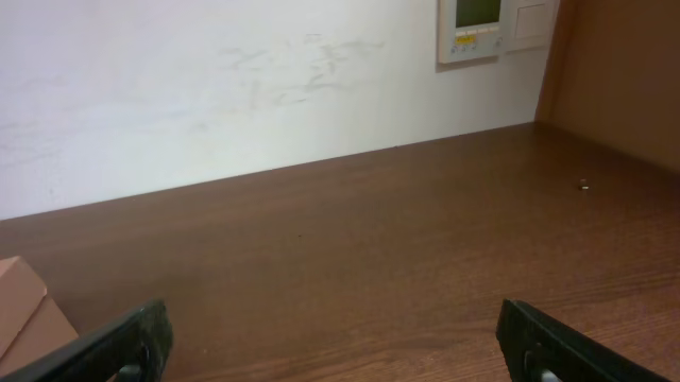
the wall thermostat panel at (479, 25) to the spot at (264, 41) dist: 36.8 centimetres.
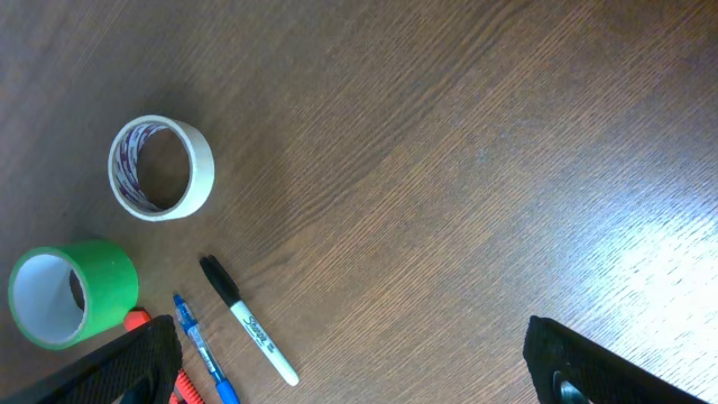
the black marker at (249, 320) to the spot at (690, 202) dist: 34.4 centimetres.
